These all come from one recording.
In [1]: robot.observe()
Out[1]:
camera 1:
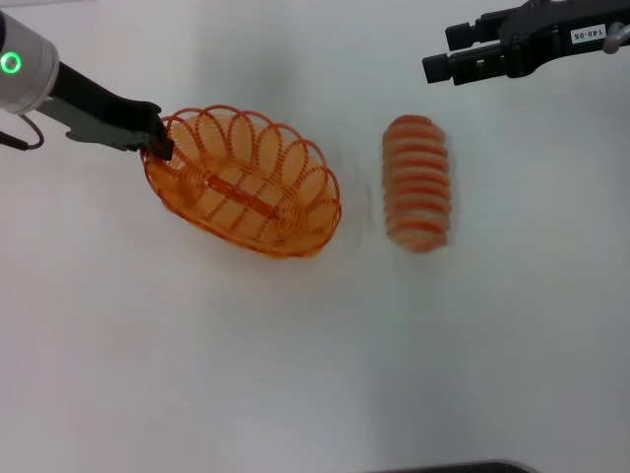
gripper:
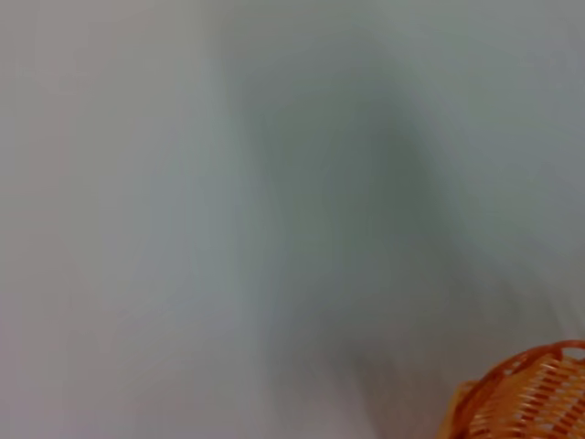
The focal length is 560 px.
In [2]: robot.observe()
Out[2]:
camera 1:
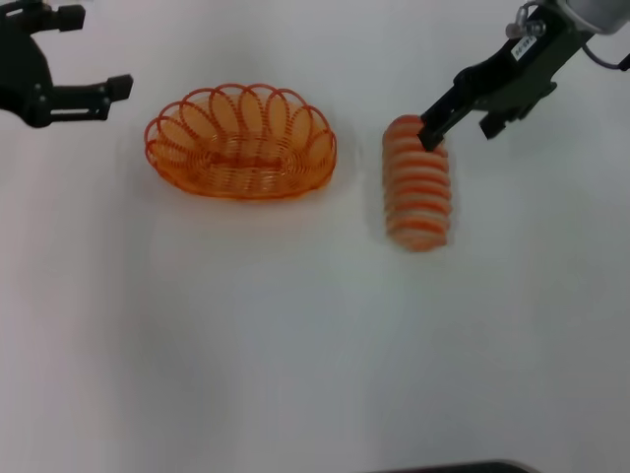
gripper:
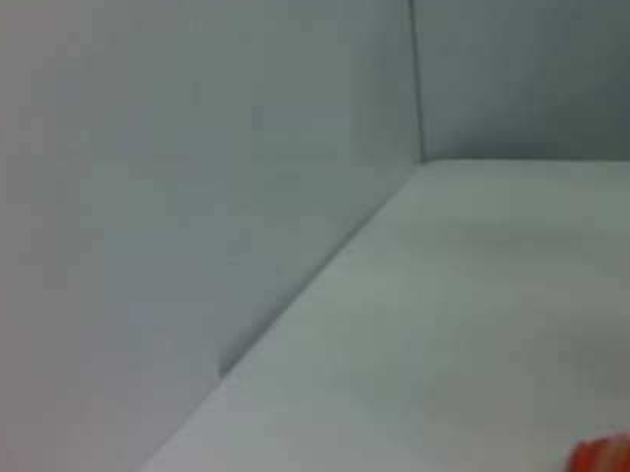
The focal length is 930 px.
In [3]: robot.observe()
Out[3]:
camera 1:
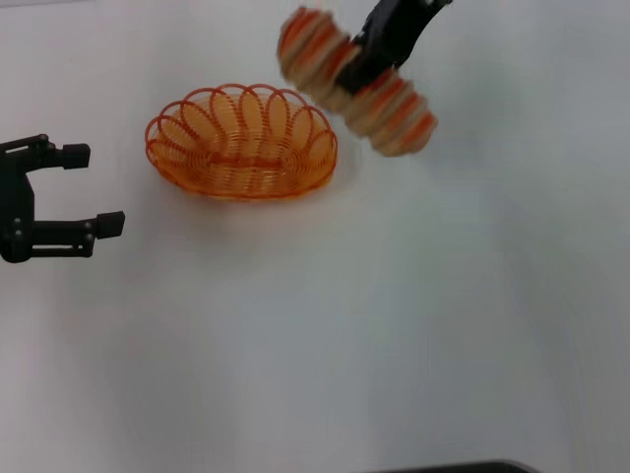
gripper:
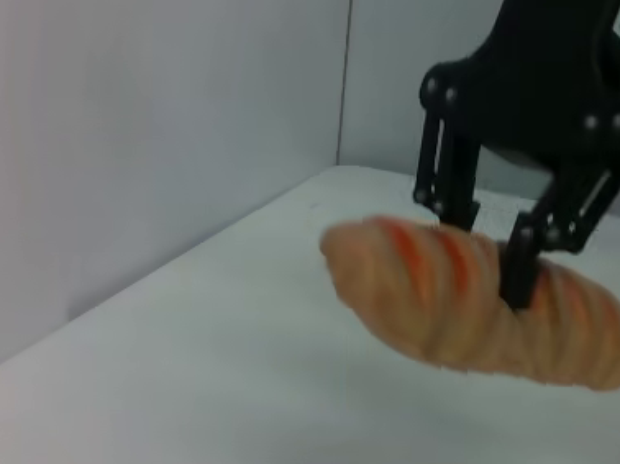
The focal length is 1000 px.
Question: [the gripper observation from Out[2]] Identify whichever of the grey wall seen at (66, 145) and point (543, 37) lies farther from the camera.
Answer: point (543, 37)

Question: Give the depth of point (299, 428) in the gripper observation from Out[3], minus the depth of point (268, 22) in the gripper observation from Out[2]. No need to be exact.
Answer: -9 centimeters

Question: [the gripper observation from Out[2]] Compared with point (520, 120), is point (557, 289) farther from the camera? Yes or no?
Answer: no

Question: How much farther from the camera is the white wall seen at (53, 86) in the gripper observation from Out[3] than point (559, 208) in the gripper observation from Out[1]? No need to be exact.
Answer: 21 centimeters

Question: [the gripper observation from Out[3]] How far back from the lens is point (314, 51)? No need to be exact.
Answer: 82 centimeters

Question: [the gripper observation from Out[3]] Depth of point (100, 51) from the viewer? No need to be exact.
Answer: 58 centimeters

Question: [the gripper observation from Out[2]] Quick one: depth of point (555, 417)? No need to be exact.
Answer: 52 centimeters

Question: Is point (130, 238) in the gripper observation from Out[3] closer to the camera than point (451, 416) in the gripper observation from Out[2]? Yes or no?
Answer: no

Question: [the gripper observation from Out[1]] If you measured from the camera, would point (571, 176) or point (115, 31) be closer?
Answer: point (115, 31)

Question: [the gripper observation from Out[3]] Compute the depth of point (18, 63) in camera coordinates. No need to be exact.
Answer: 52 centimeters

